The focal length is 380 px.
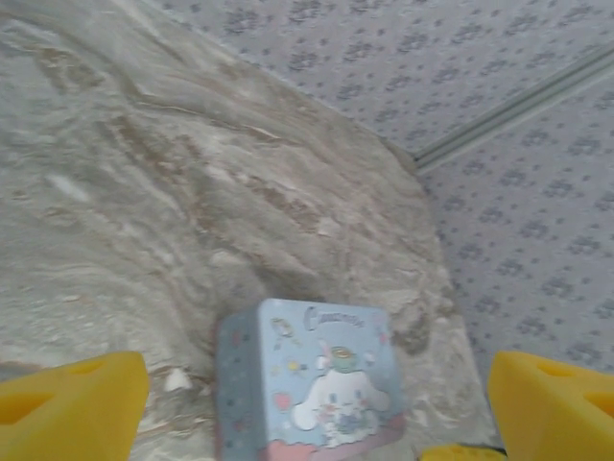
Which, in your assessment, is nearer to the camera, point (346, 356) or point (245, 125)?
point (346, 356)

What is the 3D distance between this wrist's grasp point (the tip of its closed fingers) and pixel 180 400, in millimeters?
257

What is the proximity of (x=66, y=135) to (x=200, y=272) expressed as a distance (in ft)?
0.54

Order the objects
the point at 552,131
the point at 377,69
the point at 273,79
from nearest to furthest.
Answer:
the point at 273,79 → the point at 377,69 → the point at 552,131

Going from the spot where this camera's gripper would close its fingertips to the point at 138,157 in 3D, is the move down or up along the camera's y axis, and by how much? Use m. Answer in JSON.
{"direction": "up", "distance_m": 0.105}

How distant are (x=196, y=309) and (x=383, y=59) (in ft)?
1.62

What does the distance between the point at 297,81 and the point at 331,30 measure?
10.4cm

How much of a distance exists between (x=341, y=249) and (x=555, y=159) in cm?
49.5

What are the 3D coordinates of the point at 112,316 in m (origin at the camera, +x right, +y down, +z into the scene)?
(-0.155, 0.066, 0.290)

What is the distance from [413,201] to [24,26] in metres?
0.65

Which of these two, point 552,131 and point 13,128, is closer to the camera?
point 13,128

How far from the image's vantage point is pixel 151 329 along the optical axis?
0.31 m

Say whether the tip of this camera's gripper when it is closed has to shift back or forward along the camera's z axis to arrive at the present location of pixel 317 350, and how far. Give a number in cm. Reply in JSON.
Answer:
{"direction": "forward", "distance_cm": 23.3}

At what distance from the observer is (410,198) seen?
765 millimetres

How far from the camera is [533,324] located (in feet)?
2.31

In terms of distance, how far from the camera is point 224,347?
327mm

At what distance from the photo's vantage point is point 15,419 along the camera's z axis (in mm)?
71

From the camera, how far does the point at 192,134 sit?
41.6cm

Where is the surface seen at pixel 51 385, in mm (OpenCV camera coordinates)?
(-51, 30, 72)

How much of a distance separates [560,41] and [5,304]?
2.740 feet

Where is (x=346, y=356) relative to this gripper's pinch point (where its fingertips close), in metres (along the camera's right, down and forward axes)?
(0.031, 0.082, 0.256)

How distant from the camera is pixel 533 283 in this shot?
713 mm

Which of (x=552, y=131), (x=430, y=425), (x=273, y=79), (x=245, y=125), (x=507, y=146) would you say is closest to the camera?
(x=245, y=125)

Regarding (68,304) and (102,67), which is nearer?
(68,304)

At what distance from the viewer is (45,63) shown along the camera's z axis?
1.072 feet

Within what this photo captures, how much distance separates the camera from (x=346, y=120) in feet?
2.29

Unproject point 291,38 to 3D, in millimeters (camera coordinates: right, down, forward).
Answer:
(-30, -279, 544)
